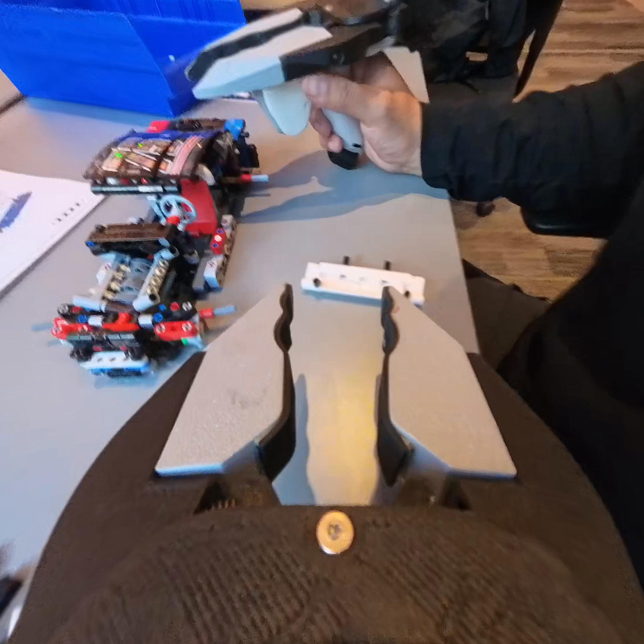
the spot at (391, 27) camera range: 8 inches
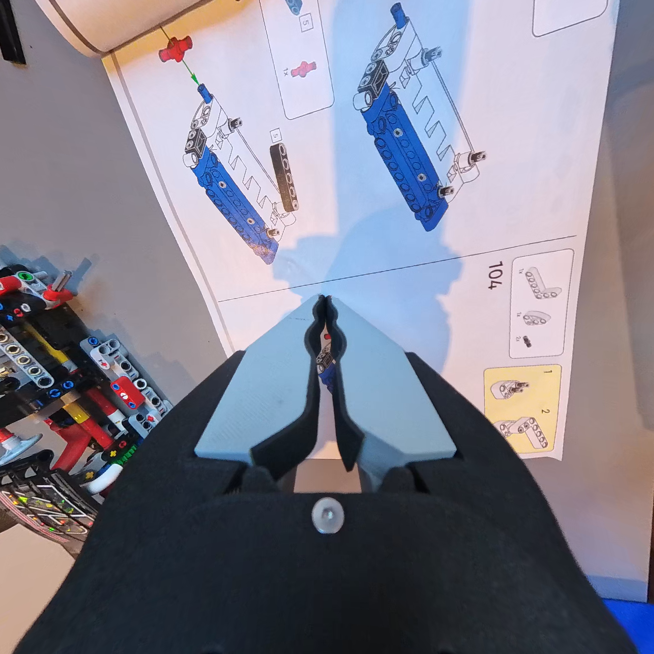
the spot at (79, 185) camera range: 6 inches
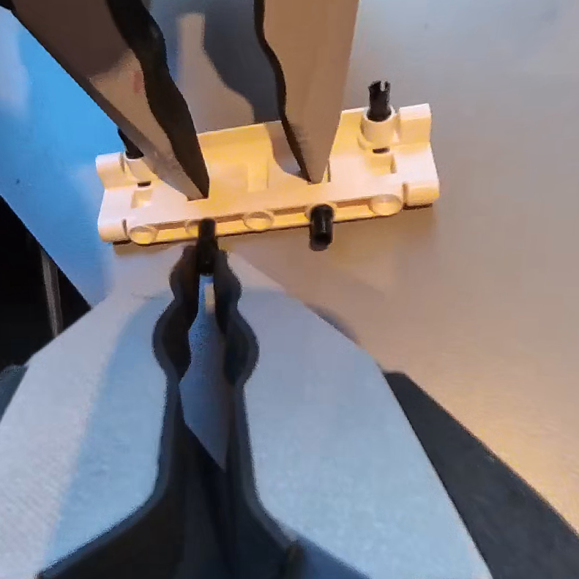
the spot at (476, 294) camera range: 6 inches
